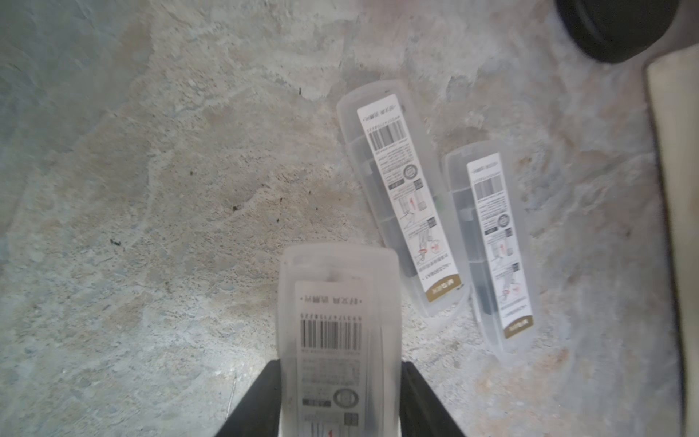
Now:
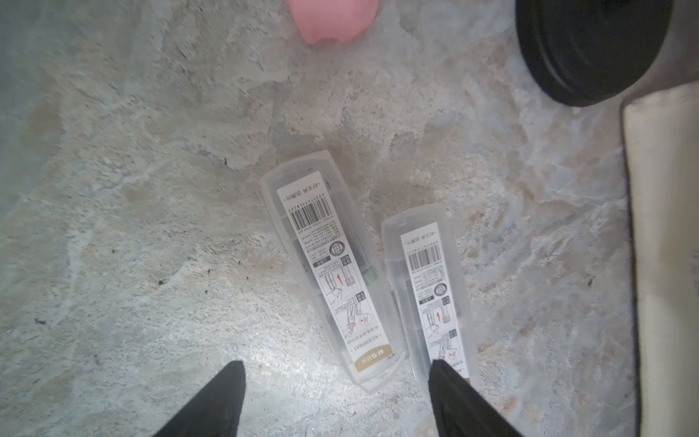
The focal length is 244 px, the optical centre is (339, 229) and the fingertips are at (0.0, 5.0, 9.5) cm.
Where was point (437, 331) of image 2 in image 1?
[501, 264]
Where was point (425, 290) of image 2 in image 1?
[490, 220]
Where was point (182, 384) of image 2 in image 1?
[250, 319]
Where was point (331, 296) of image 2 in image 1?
[405, 221]
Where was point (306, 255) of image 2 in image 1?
[382, 176]
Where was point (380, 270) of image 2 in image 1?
[447, 199]
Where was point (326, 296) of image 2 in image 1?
[400, 220]
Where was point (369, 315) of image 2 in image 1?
[439, 242]
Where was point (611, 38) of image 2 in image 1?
out of view
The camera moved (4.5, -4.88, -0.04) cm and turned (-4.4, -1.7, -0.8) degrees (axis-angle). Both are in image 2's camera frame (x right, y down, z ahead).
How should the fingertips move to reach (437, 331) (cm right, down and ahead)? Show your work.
Match in image 1: (501, 264)
Lens distortion: small
With the camera's turn undone = (501, 264) rotated by (4.4, 1.7, 0.8) degrees = (510, 248)
Parallax in y = 248 - 331 = -83 px
Pixels from centre = 248 - 229 = 19 px
Depth = (focal length * move down - pixels from centre * move ahead) / parallax = (244 * (-4.88) - 19 * (-0.04)) / (-83) = (-1190.72 - (-0.76)) / (-83) = -1189.96 / (-83) = 14.3 cm
Right of the camera ~ 5.7 cm
Down from the camera ~ 5.6 cm
Offset = (right, down, depth) - fingertips = (5.7, 5.6, 14.3) - (0.0, 5.0, 9.5) = (5.7, 0.6, 4.8) cm
Between the fingers? no
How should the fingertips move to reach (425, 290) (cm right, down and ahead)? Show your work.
Match in image 1: (490, 220)
Lens distortion: small
With the camera's turn undone = (490, 220) rotated by (4.4, 1.7, 0.8) degrees = (501, 203)
Parallax in y = 203 - 290 = -87 px
Pixels from centre = 203 - 229 = -26 px
Depth = (focal length * move down - pixels from centre * move ahead) / parallax = (244 * (-4.88) - (-26) * (-0.04)) / (-87) = (-1190.72 - 1.04) / (-87) = -1191.76 / (-87) = 13.7 cm
Right of the camera ~ 4.8 cm
Down from the camera ~ 3.2 cm
Offset = (right, down, depth) - fingertips = (4.8, 3.2, 13.7) - (0.0, 5.0, 9.5) = (4.8, -1.8, 4.2) cm
Between the fingers? no
